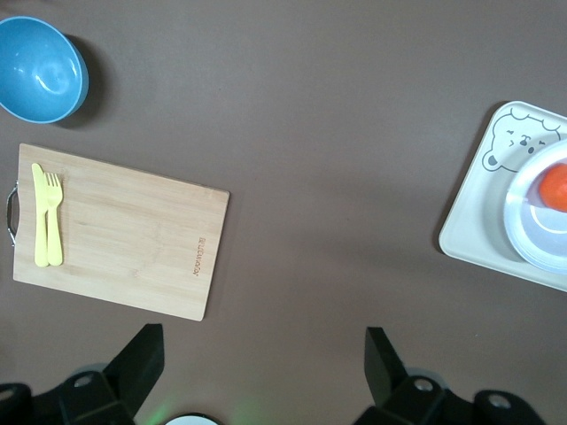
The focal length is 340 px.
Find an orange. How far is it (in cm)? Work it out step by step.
Location: (554, 183)
Opposite edges: (552, 167), (552, 208)
Size in pixels = 208 - 167 = 41 px
Physical size: about 6.4 cm
Depth = focal length * physical size / size in pixels = 340 * 6.4 / 41 = 53.1 cm
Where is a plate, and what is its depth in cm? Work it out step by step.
Location: (536, 227)
Opposite edges: (535, 155), (535, 266)
Size in pixels = 266 - 155 = 111 px
Physical size: about 19.3 cm
Depth = focal length * physical size / size in pixels = 340 * 19.3 / 111 = 59.1 cm
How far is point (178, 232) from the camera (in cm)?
56.6
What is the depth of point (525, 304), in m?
0.620
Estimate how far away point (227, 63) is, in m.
0.512
